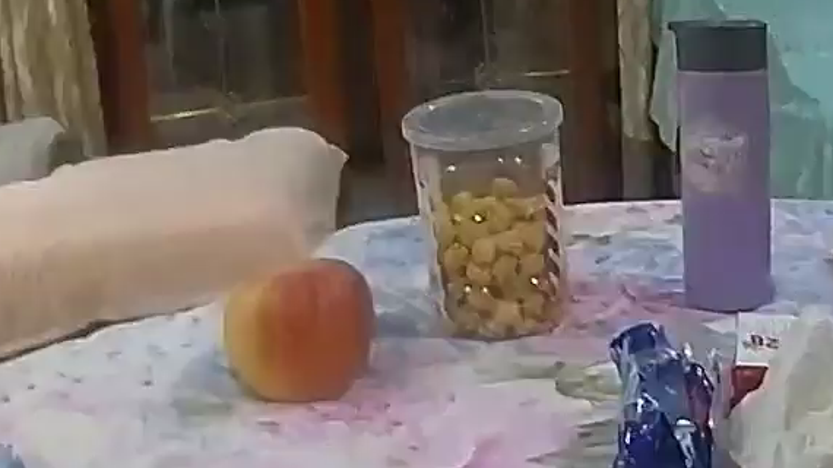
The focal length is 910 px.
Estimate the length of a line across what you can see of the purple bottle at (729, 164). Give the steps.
True span ≈ 6.1 cm
Endpoints: (678, 167), (768, 163)
Span in pixels = √((768 − 678)² + (167 − 163)²) = 90 px
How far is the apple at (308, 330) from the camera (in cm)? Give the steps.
True span ≈ 8.8 cm
Endpoints: (224, 330), (371, 330)
Span in pixels = 371 − 224 = 147 px
Depth = focal length × true span / span in pixels = 910 × 8.8 / 147 = 54.5 cm
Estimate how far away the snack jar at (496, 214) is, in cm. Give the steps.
True span ≈ 8.9 cm
Endpoints: (421, 216), (560, 213)
Span in pixels = √((560 − 421)² + (216 − 213)²) = 139 px
Depth = focal length × true span / span in pixels = 910 × 8.9 / 139 = 58.3 cm
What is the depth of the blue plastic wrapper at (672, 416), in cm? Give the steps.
True span ≈ 4.2 cm
Endpoints: (620, 418), (715, 416)
Span in pixels = √((715 − 620)² + (418 − 416)²) = 95 px
Depth = focal length × true span / span in pixels = 910 × 4.2 / 95 = 40.2 cm
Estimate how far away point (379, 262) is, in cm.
77.6
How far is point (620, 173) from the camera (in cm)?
299.5
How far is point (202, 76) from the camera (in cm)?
273.0
